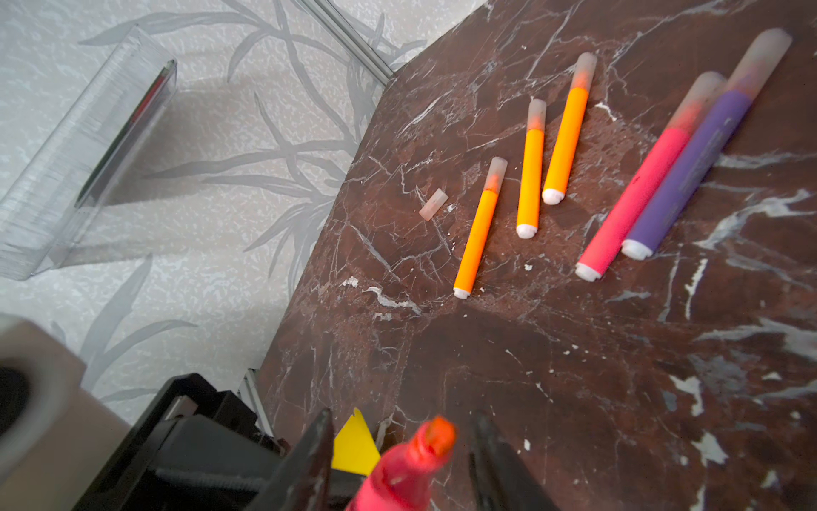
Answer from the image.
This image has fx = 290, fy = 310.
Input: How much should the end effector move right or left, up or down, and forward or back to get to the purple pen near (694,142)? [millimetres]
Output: Right by 172mm, up by 69mm and forward by 111mm
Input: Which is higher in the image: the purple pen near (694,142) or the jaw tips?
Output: The purple pen near (694,142)
